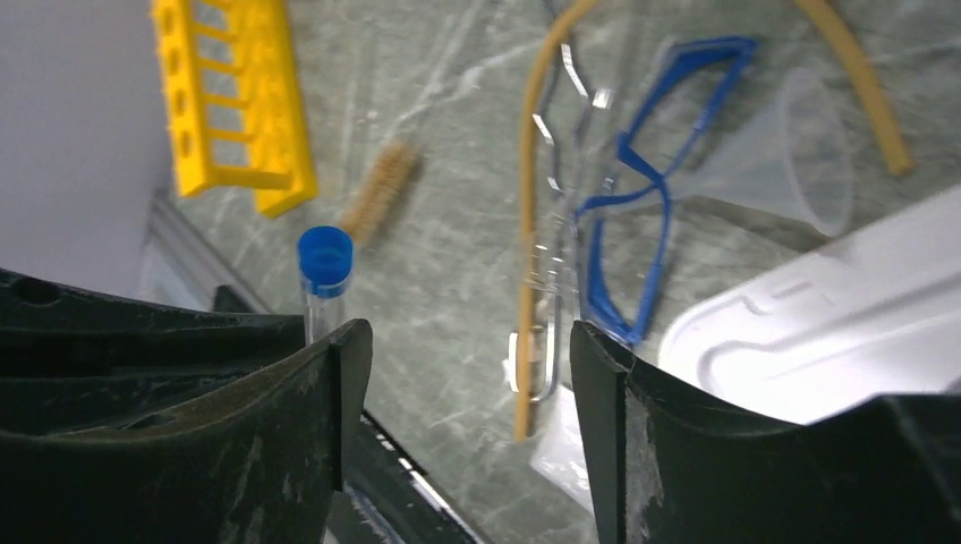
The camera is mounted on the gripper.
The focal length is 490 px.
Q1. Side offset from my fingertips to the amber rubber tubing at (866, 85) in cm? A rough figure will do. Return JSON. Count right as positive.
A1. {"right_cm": 16}

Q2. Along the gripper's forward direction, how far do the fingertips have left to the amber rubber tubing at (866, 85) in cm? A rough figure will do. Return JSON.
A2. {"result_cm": 10}

